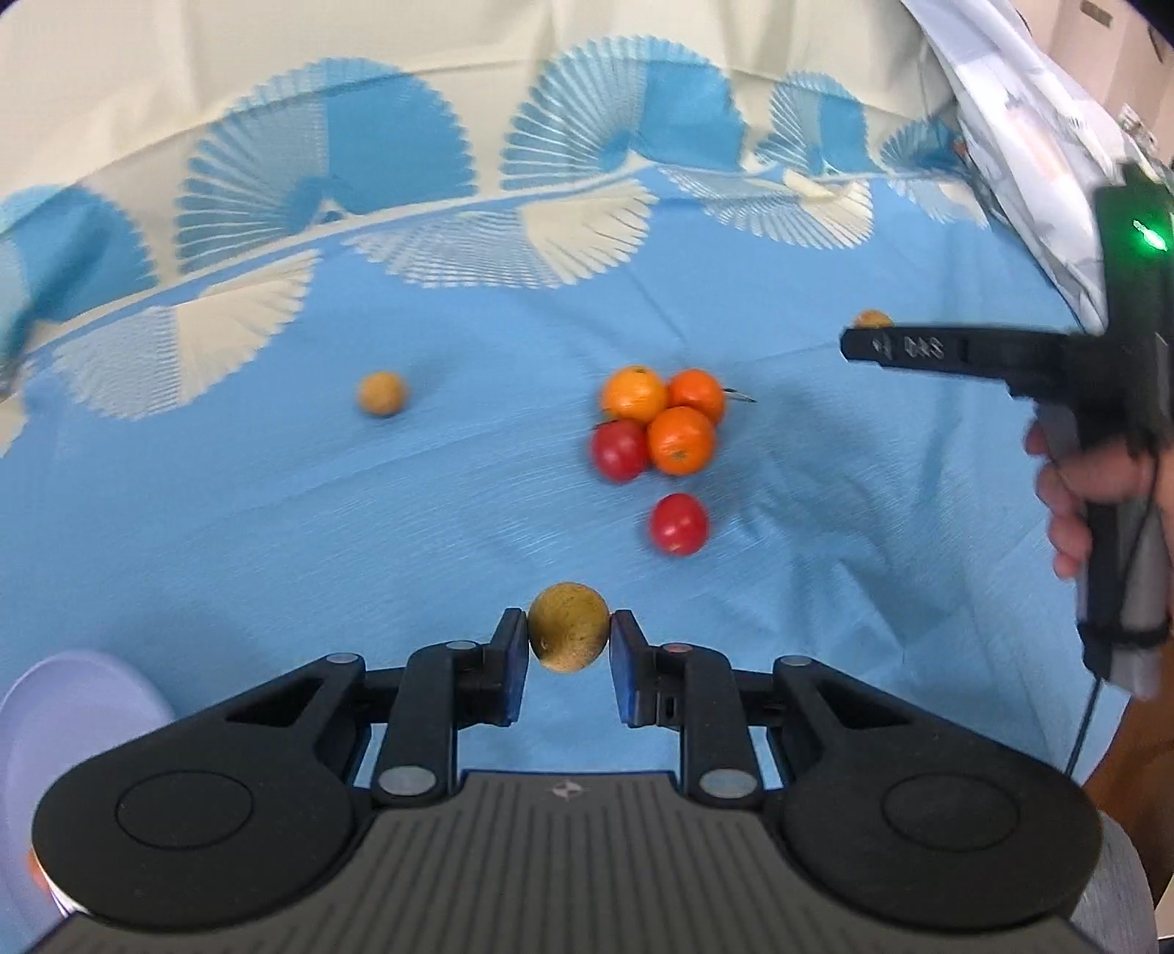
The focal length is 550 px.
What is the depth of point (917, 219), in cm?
48.4
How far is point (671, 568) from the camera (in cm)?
26.4
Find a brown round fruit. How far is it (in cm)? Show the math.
Position in the image: (569, 617)
Edges: (569, 582), (569, 672)
Size in the image = 672 - 582 = 90 px
Actual size: about 2.4 cm
Depth = focal length * actual size / size in the image = 550 * 2.4 / 90 = 14.7 cm
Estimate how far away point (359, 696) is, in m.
0.09
